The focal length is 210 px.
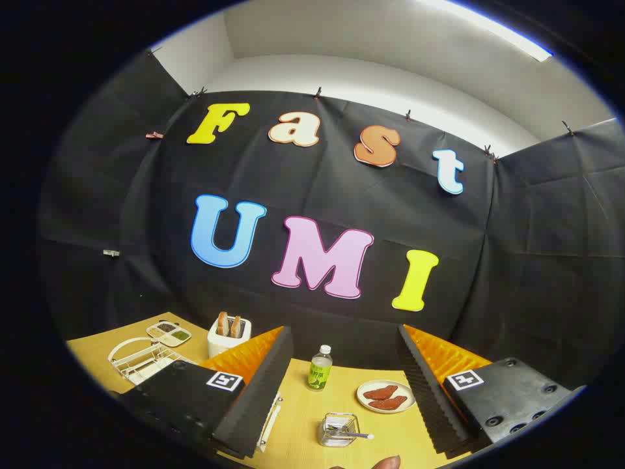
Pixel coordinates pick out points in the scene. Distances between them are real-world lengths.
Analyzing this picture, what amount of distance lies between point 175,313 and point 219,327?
47.0 centimetres

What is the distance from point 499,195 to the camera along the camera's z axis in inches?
30.91

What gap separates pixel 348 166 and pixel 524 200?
2.911ft

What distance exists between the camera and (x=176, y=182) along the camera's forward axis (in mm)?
842

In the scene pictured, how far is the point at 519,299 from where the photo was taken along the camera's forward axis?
1.727ft

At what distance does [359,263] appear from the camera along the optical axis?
79.8 centimetres

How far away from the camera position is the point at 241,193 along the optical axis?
831mm

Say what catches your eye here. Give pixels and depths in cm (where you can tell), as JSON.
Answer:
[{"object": "divided dish", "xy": [169, 333]}, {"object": "white bar", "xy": [270, 422]}, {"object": "white toaster", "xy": [229, 333], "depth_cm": 55.0}, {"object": "white wire dish rack", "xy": [140, 360]}, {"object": "wooden table", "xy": [301, 411]}, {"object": "small green-labelled bottle", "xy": [319, 369], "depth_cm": 48.1}]

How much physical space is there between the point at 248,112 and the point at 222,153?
0.944ft

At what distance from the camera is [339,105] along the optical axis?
86.9 centimetres

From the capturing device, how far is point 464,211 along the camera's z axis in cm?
81.9

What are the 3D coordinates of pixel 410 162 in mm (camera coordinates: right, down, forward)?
(428, -382, 842)

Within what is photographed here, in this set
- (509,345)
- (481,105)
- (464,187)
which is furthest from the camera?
(481,105)

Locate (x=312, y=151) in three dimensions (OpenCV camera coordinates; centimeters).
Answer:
(-1.4, -40.3, 84.5)

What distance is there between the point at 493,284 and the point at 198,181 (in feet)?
4.762

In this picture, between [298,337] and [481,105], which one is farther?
[481,105]

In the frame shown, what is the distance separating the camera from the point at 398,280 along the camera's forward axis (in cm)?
79.1
